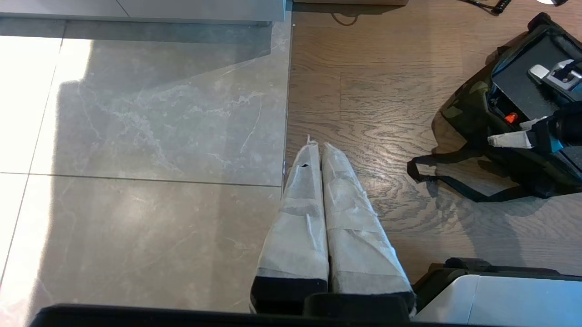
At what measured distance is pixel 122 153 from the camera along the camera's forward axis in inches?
27.07

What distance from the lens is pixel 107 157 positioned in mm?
686

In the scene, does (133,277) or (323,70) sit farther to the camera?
(323,70)

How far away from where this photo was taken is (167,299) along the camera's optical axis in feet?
2.041

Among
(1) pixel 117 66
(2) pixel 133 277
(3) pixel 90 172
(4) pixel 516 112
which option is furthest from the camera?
(1) pixel 117 66

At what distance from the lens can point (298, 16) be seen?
769mm

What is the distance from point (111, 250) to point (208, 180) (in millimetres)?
266

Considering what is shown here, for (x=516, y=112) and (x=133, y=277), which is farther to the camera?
(x=133, y=277)

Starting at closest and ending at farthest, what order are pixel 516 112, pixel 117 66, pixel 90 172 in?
pixel 516 112 → pixel 90 172 → pixel 117 66

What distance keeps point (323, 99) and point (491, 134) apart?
1.193ft

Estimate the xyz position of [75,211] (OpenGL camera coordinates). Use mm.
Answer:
(-514, -101, -663)

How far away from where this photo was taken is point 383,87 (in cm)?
72.5

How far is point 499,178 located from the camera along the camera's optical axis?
672mm

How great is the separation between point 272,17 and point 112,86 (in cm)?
44.1

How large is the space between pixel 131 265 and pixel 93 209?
0.162 metres

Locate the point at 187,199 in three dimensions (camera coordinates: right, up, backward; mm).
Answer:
(-250, -71, -664)

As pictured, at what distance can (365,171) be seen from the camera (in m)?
0.680

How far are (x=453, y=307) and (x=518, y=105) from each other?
408mm

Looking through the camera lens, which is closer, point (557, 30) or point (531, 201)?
point (557, 30)

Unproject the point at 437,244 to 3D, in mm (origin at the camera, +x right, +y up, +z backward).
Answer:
(311, -169, -647)

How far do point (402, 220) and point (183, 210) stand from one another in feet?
1.622

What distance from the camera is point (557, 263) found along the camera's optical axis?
0.641 m

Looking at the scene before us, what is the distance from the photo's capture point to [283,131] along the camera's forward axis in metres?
0.699
